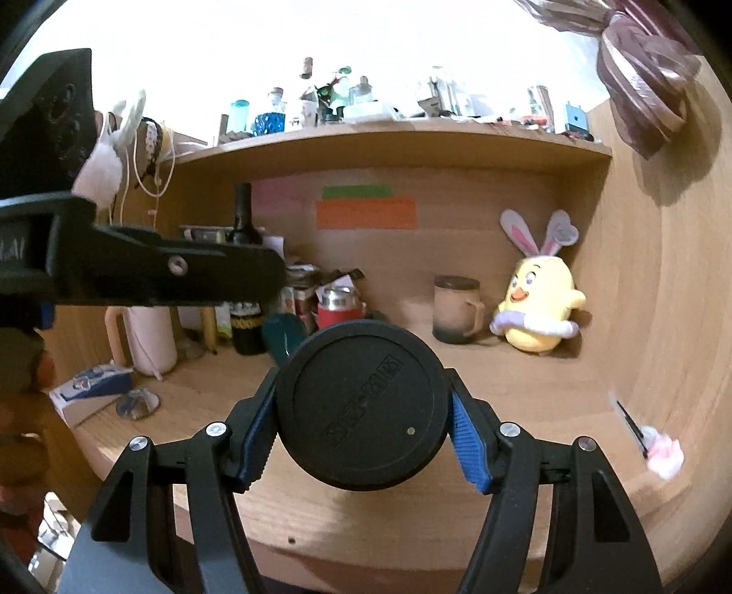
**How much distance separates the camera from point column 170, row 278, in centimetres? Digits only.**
6.2

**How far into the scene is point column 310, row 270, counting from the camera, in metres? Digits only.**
0.512

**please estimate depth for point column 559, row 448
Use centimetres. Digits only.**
6.5

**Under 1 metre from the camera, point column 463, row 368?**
Yes

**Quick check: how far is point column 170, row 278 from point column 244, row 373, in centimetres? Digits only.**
38.3

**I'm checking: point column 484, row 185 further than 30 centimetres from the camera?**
Yes

